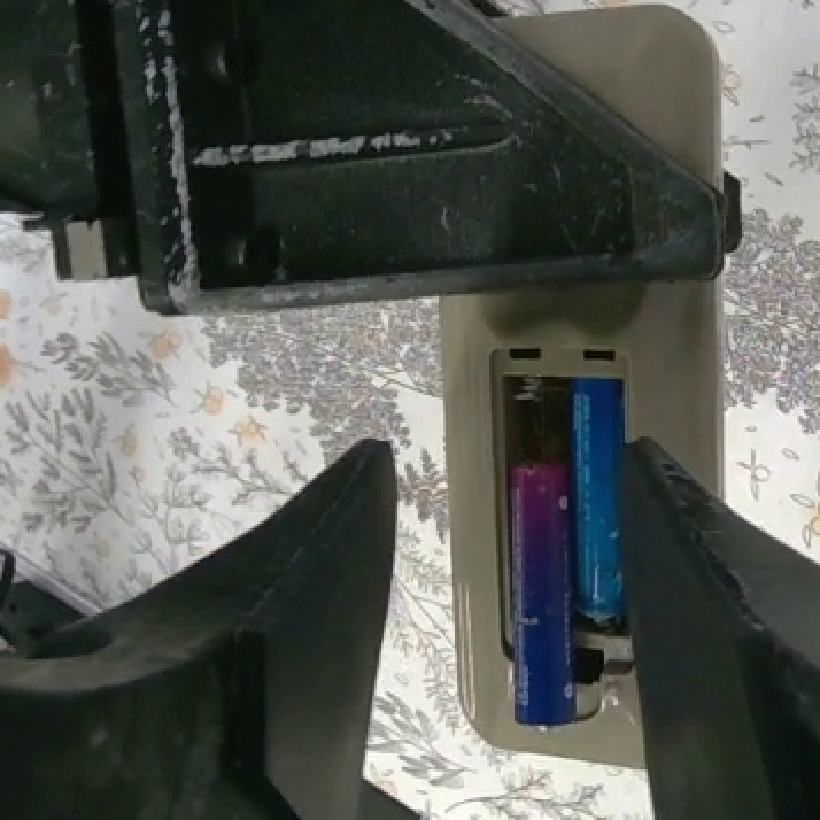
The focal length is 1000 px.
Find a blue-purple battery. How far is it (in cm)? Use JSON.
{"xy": [538, 481], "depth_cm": 16.7}
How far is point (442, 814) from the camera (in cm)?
50.0
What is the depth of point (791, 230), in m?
0.42
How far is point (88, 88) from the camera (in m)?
0.15
